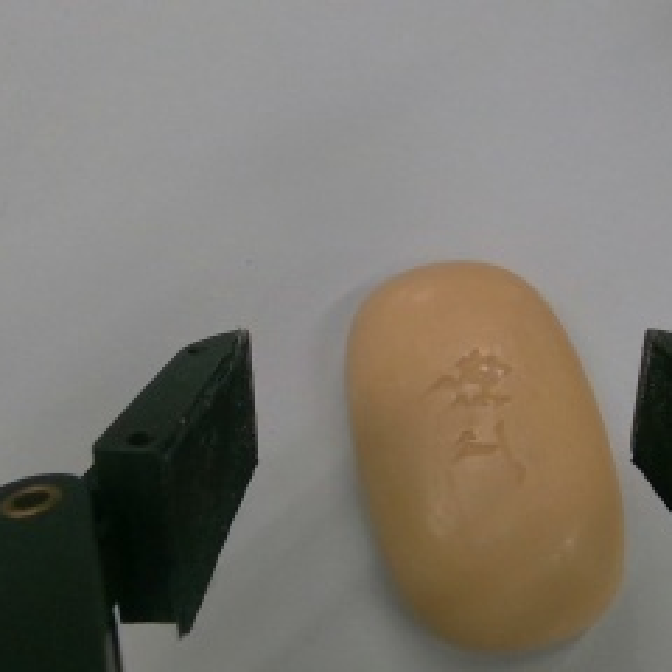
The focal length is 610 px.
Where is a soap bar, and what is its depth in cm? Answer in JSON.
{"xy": [485, 455], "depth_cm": 13.3}
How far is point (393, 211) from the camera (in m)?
0.19
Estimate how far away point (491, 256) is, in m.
0.18
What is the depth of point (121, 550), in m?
0.07
